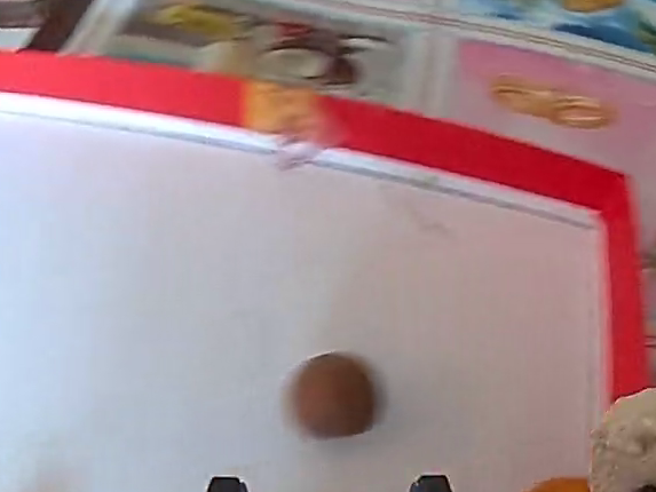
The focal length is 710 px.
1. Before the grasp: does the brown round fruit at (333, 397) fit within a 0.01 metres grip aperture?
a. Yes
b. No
b
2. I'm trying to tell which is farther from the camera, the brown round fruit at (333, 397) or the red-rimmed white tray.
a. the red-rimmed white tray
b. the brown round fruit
a
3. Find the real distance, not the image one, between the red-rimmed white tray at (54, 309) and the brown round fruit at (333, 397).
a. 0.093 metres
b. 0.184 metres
a
